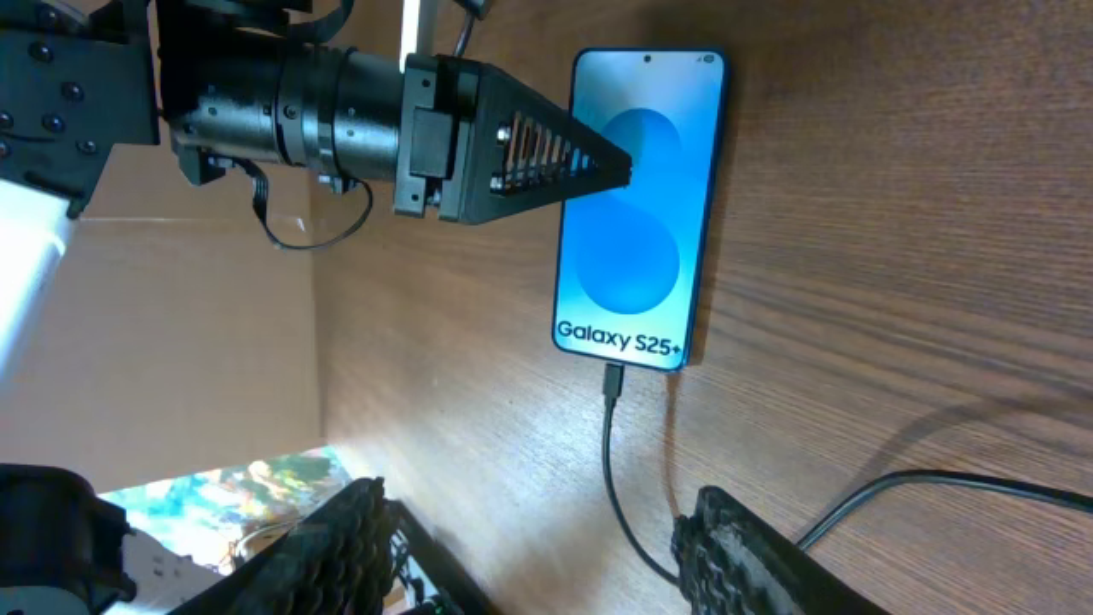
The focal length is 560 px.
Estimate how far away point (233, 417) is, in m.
0.889
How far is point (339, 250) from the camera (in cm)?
79.0
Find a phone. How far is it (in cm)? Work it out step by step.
Location: (651, 93)
Edge pixels: (615, 358), (654, 50)
Span in the image = sqrt((654 - 615)^2 + (358 - 50)^2) = 310 px
True span: about 15.9 cm
Distance from the camera = focal length * true span / span in the image = 560 * 15.9 / 310 = 28.7 cm
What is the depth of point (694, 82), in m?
0.260
